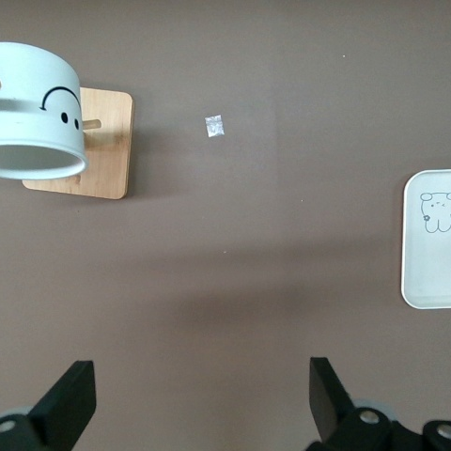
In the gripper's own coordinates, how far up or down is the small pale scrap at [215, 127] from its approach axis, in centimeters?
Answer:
up: 18.2
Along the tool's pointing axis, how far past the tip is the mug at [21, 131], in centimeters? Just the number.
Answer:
11.7
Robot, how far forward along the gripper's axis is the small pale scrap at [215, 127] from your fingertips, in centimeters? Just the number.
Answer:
40.4
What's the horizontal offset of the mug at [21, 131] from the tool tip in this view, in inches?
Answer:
left: 5.7
